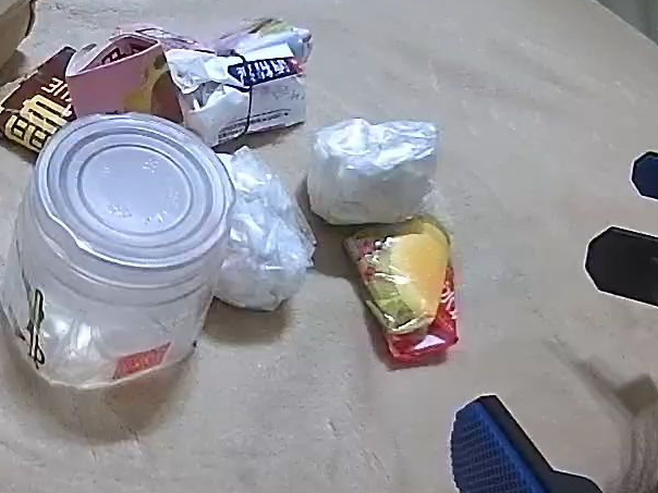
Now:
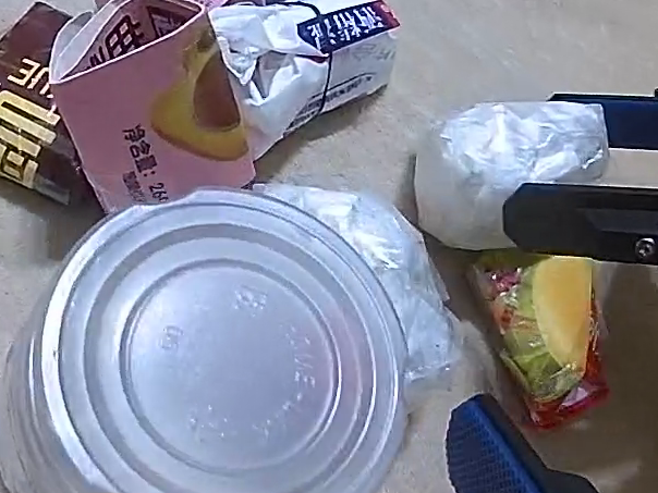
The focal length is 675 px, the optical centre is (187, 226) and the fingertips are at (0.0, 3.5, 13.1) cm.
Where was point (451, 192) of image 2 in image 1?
[321, 173]
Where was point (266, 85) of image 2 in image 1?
[203, 101]
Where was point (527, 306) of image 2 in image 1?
[386, 265]
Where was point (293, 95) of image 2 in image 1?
[221, 109]
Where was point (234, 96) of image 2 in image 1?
[179, 103]
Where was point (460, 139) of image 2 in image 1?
[326, 136]
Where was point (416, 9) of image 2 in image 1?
[356, 86]
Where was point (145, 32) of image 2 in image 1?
[125, 55]
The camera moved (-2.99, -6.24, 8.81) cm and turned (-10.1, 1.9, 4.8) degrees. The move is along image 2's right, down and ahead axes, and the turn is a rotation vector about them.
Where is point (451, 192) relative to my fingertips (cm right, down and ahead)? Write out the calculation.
Match in image 1: (321, 173)
Lens distortion: too large to triangulate
Estimated depth ≈ 17.3 cm
Right of the camera ≈ 7.2 cm
Down from the camera ≈ -0.9 cm
From the fingertips = (right, down, depth) - fingertips = (7.2, -0.9, 17.3) - (0.0, 3.5, 13.1) = (7.2, -4.4, 4.2) cm
Is that point where the fingertips would close? no
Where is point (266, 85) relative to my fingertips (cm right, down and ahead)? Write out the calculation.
Match in image 1: (203, 101)
Lens distortion: small
With the camera's turn undone = (203, 101) rotated by (10.1, -1.9, -4.8) degrees = (165, -27)
Parallax in y = -27 - 85 = -112 px
Pixels from centre = -27 - 226 = -253 px
Depth = (focal length * move down - pixels from centre * move ahead) / parallax = (675 * (-6.24) - (-253) * 8.81) / (-112) = (-4212 - (-2228.93)) / (-112) = -1983.07 / (-112) = 17.7 cm
Right of the camera = (x - centre x) * depth / focal length = (266 - 187) * 17.7 / 675 = 2.1 cm
Down from the camera = (y - centre y) * depth / focal length = (85 - 226) * 17.7 / 675 = -3.7 cm
From the fingertips = (right, down, depth) - fingertips = (2.1, -3.7, 17.7) - (0.0, 3.5, 13.1) = (2.1, -7.2, 4.6) cm
Is that point where the fingertips would close? no
